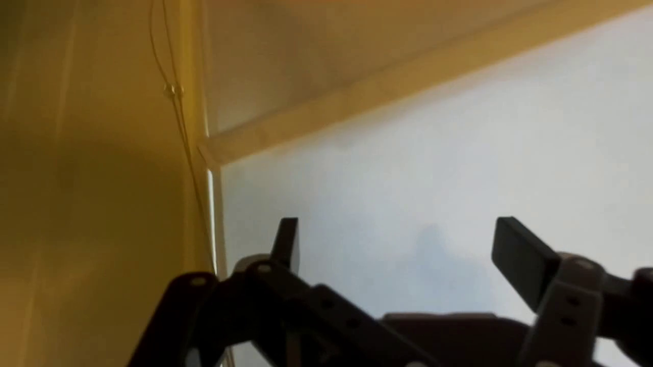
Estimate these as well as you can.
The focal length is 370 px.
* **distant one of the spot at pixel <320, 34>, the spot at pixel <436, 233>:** the spot at pixel <320, 34>
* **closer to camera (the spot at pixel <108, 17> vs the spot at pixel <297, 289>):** the spot at pixel <297, 289>
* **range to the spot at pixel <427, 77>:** 0.255 meters
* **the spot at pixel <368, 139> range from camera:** 0.254 meters
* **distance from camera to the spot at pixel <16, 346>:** 0.295 meters
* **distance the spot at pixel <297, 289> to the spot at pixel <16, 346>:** 0.322 meters
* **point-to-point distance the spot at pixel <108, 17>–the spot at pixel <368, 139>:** 0.328 meters
